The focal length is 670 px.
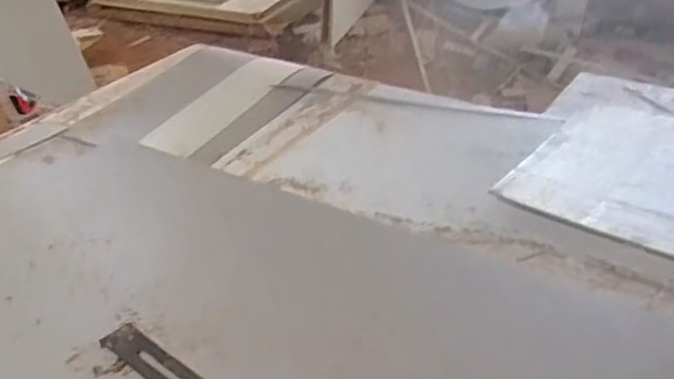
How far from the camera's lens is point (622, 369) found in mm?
776

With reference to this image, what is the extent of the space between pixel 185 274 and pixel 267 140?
0.516m

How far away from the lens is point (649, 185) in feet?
3.915

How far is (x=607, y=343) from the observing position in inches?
32.22

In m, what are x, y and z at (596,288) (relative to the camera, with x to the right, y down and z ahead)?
(0.361, 0.142, 0.968)

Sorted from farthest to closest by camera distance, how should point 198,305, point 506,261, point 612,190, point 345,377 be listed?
1. point 612,190
2. point 506,261
3. point 198,305
4. point 345,377

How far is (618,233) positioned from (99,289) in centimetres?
78.1

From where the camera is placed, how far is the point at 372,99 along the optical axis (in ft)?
5.037

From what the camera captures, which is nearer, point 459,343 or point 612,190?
point 459,343

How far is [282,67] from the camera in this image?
5.321 ft

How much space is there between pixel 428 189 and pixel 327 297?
1.348ft

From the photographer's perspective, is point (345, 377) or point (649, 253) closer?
point (345, 377)

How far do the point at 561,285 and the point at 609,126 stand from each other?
568 millimetres

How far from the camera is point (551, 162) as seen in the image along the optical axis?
4.062 feet

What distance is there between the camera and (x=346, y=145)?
134.5 centimetres

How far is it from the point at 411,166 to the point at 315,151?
19.0 cm

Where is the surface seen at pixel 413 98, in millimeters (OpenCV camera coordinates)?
(170, -203, 1562)

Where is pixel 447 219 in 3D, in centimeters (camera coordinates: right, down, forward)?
(18.3, 5.3, 114.5)

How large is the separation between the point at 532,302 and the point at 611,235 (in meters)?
0.264

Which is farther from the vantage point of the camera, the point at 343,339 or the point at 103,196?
the point at 103,196

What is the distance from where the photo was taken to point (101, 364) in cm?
76.1

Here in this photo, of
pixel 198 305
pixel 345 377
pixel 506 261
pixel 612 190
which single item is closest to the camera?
pixel 345 377

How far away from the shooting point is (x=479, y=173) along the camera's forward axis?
124.0 centimetres
